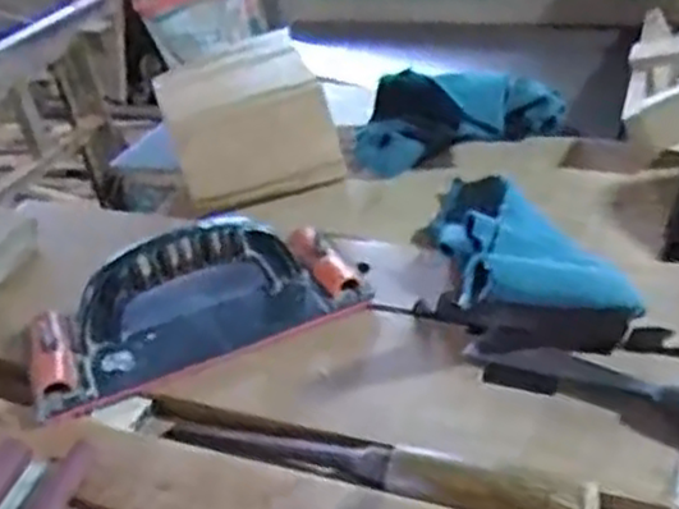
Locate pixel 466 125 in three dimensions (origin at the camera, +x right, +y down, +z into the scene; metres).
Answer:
(0.112, -0.113, 0.769)

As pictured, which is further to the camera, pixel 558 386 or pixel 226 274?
pixel 226 274

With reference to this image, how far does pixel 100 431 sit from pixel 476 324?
0.24 m

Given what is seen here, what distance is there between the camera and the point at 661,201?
690mm

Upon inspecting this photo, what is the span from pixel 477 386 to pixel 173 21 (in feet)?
7.74

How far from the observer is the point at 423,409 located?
1.647 ft

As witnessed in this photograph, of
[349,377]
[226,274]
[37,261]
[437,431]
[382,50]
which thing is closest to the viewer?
[437,431]

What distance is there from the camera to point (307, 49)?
1246 millimetres

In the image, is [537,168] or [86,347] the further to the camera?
[537,168]

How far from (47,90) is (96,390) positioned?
1.26 m

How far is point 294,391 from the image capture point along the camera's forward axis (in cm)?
52.8

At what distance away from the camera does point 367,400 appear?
51.6cm

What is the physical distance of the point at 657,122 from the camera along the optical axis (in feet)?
2.32

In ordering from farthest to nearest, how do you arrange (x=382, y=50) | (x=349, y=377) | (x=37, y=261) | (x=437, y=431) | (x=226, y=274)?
(x=382, y=50)
(x=37, y=261)
(x=226, y=274)
(x=349, y=377)
(x=437, y=431)

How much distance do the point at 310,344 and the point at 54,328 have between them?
168mm

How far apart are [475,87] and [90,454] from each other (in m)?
0.46

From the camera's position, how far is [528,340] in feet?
1.77

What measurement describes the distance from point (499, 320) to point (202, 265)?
0.20 meters

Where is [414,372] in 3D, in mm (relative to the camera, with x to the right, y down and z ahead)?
(46, 72, 533)

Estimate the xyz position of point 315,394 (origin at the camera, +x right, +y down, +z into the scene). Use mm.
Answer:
(-14, 84, 525)

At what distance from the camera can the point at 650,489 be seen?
433 mm

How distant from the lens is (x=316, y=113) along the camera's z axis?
2.491 feet

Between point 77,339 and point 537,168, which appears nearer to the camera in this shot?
point 77,339
